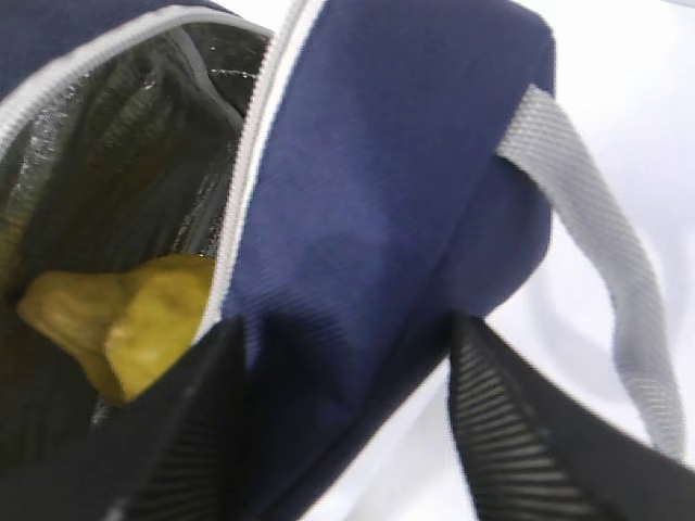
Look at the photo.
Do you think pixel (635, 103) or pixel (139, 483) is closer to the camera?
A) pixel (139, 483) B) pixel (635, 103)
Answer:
A) pixel (139, 483)
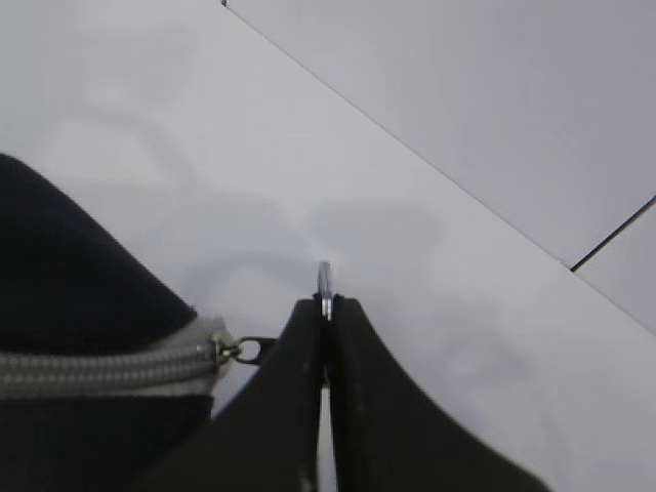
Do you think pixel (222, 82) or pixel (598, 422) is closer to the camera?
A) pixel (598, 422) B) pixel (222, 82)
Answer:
A) pixel (598, 422)
